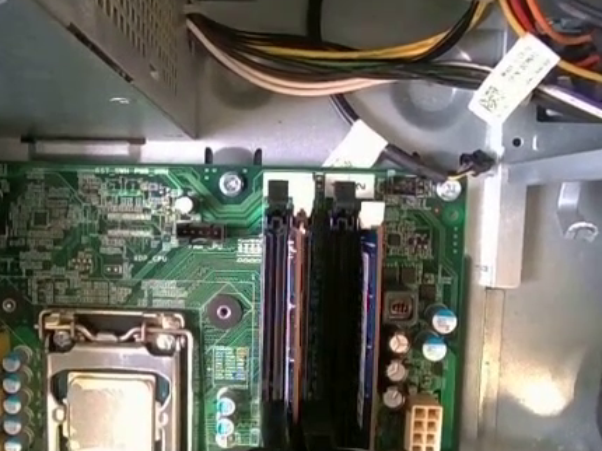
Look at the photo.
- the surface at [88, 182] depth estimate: 18.2 centimeters
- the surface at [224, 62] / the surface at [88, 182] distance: 6.1 centimeters
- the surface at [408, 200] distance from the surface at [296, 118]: 4.7 centimeters
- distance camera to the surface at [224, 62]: 17.1 centimeters
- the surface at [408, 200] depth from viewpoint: 18.9 centimeters
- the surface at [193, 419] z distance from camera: 18.6 centimeters
